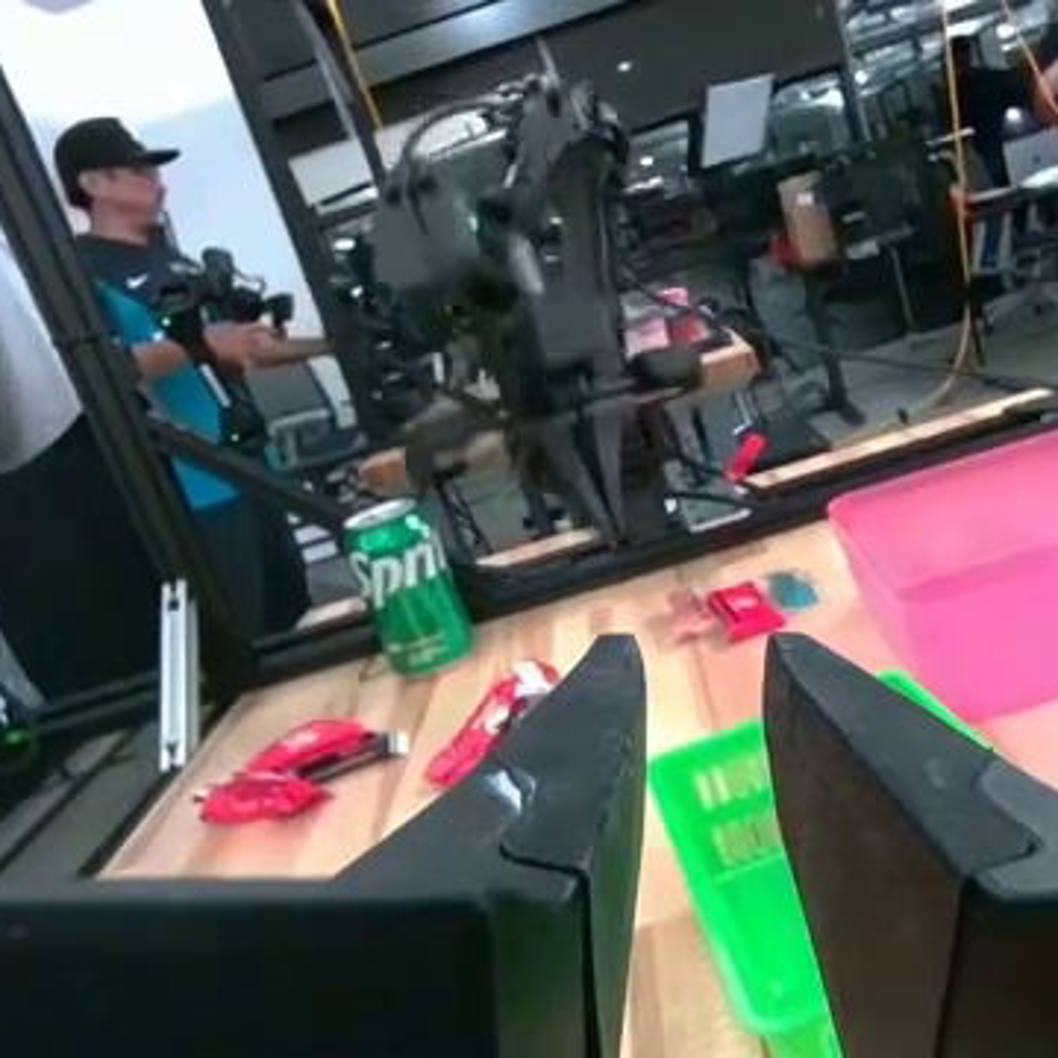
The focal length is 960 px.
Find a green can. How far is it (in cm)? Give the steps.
Pixel: (395, 553)
Opposite edges: (377, 507), (439, 669)
Size in the image = sqrt((439 - 377)^2 + (669 - 507)^2) = 173 px
Actual size ≈ 12.5 cm
Distance = focal length * actual size / size in the image = 960 * 12.5 / 173 = 69.4 cm
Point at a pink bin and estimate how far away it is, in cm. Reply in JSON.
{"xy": [1003, 545], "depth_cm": 59.8}
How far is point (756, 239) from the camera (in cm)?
409.6
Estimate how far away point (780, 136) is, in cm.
402.1
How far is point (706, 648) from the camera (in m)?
0.608
